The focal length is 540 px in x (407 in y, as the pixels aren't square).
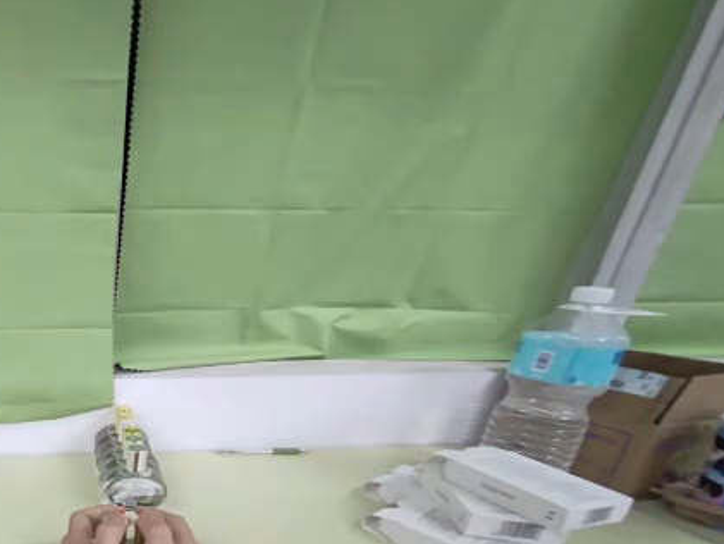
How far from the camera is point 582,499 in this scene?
2.062ft

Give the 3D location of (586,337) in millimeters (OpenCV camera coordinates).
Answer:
(217, 103, 796)

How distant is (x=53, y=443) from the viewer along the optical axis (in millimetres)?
587

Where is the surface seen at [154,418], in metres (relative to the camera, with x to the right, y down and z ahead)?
(-0.226, 0.240, 0.663)

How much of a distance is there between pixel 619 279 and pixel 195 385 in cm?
63.9

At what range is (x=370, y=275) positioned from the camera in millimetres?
907

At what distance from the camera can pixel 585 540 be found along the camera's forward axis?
72.5 cm

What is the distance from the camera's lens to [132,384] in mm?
638

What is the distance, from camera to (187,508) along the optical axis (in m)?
0.572

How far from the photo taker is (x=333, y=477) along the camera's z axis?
721 millimetres

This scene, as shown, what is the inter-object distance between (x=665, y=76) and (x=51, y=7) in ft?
2.421

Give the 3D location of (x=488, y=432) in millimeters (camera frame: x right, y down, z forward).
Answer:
(151, 268, 826)

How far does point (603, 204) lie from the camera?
1.043 meters

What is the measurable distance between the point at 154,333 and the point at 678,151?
702 millimetres

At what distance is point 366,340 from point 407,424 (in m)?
0.168

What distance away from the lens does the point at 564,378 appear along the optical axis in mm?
781
